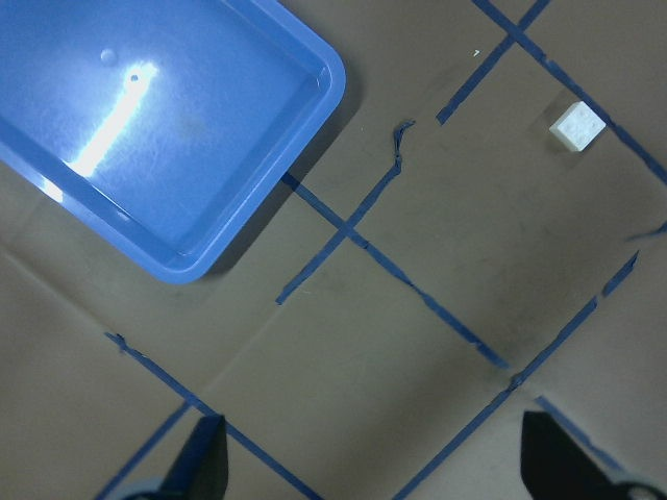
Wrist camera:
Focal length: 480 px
how much left or right till im lined up with the block
a) 21 centimeters to the left
b) 21 centimeters to the right
b) 21 centimeters to the right

camera view, up or down, to get the fingers pointed at the block
a) down
b) up
b) up

From the camera, how far is the block?
a) 10 centimeters
b) 44 centimeters
c) 20 centimeters
b) 44 centimeters

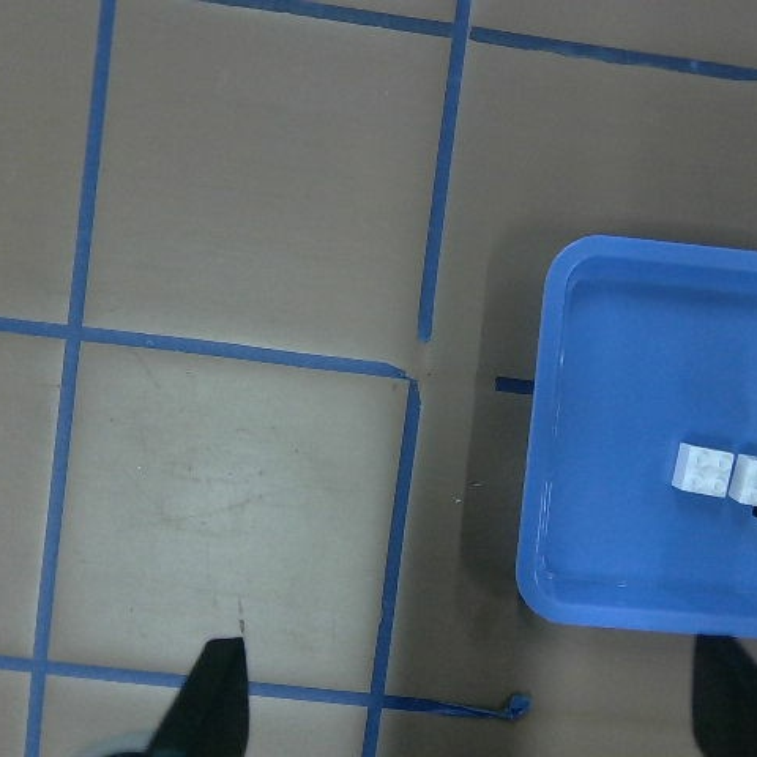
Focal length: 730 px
how much left or right till im lined up with the block seen at [702, 472]
a) 18 centimeters to the left
b) 18 centimeters to the right
b) 18 centimeters to the right

camera view, up or down, to get the fingers pointed at the tray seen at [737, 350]
a) down
b) up
b) up

From the camera, how far is the tray?
a) 53 centimeters
b) 199 centimeters
c) 27 centimeters
d) 102 centimeters
a) 53 centimeters

